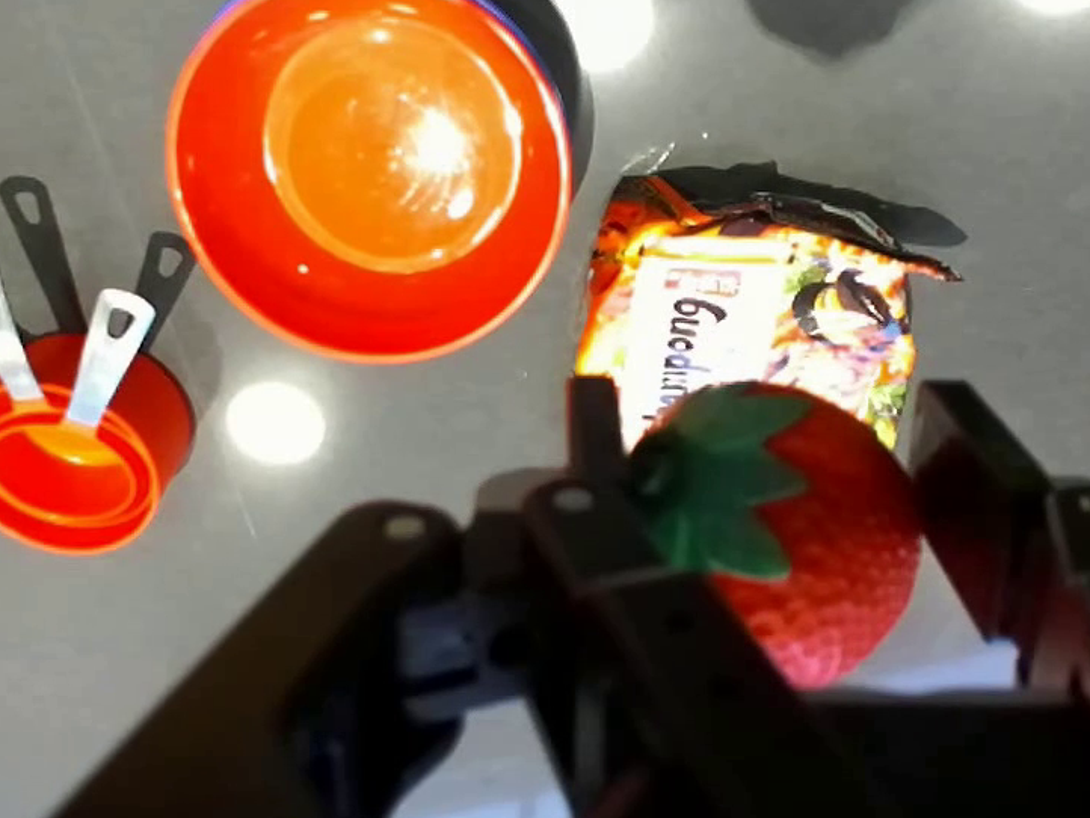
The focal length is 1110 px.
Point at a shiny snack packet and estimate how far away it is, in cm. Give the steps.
Pixel: (752, 267)
Edge pixels: (590, 303), (911, 307)
Size in pixels = sqrt((911 - 590)^2 + (307 - 303)^2) = 321 px
Real size: about 11.7 cm
Depth = focal length * real size / size in pixels = 1110 * 11.7 / 321 = 40.5 cm
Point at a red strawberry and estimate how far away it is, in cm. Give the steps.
Pixel: (779, 504)
Edge pixels: (678, 403), (896, 621)
Size in pixels = sqrt((896 - 678)^2 + (621 - 403)^2) = 308 px
Real size: about 4.4 cm
Depth = focal length * real size / size in pixels = 1110 * 4.4 / 308 = 15.9 cm
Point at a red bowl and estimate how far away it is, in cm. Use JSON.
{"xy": [364, 124], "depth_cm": 42.1}
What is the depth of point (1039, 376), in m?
0.47
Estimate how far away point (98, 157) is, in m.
0.45
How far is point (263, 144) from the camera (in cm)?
42.2
